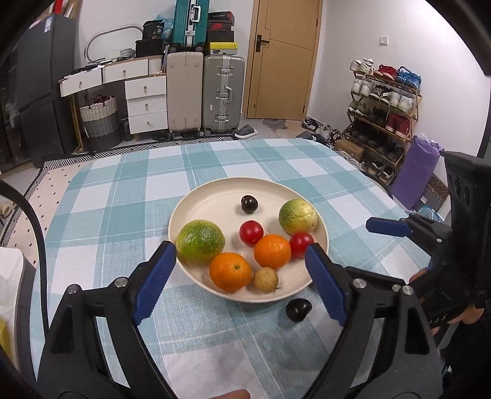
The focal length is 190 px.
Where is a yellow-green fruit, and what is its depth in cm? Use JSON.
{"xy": [297, 216], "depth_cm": 25.8}
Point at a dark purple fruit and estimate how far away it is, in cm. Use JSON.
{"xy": [299, 308], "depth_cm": 17.5}
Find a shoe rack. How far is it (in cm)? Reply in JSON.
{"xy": [370, 153], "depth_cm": 164.4}
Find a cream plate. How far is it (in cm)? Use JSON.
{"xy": [215, 201], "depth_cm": 33.1}
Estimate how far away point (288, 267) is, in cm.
24.2
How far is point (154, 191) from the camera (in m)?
0.351
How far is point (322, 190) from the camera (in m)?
0.407
